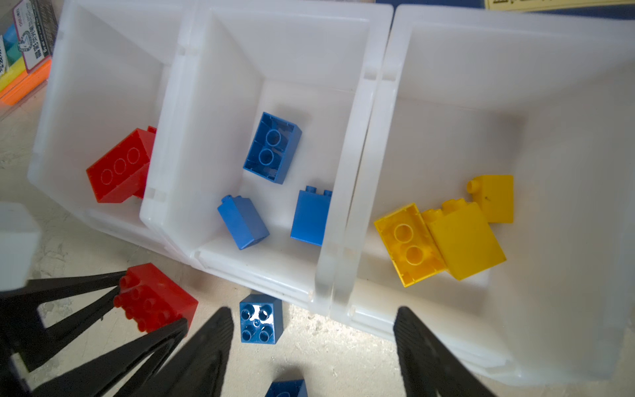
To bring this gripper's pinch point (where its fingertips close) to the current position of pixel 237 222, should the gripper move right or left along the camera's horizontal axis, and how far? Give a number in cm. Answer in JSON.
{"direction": "left", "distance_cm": 6.1}

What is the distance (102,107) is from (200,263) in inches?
6.46

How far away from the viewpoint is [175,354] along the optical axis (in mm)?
69

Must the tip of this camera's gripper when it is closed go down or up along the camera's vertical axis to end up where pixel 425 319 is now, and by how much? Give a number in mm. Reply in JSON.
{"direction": "down", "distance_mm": 24}

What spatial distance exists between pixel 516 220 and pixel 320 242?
0.14 metres

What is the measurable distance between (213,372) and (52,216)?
345 mm

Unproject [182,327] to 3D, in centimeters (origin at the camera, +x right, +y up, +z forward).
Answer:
(-10.0, -9.4, 17.0)

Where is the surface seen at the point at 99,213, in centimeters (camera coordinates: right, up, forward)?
(-19.2, -1.5, 19.9)

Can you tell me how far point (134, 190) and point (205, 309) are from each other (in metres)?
0.12

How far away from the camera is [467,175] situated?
0.17m

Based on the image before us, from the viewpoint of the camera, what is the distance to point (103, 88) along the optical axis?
0.20 metres

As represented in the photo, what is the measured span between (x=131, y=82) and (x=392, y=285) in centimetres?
30.3

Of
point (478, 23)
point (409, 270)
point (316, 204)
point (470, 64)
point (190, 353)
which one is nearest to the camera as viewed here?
point (190, 353)

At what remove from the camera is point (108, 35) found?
0.639 feet

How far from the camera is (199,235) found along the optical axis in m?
0.18

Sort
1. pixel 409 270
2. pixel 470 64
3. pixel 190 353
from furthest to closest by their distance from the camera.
pixel 409 270, pixel 470 64, pixel 190 353

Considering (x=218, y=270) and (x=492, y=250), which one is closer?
(x=492, y=250)

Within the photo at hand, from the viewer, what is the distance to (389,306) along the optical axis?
0.15 m

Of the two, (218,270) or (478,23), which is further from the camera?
(218,270)

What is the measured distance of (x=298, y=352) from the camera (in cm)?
20.1

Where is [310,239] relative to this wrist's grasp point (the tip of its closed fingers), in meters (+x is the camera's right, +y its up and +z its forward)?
(-0.002, 0.017, 0.089)

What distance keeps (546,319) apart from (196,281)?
0.869ft

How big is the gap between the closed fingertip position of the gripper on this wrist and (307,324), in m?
0.12

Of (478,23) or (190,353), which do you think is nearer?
(190,353)

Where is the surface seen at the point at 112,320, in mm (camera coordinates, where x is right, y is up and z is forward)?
(-221, -129, 246)

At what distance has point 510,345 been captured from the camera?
0.13m

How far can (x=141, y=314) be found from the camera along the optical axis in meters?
0.18
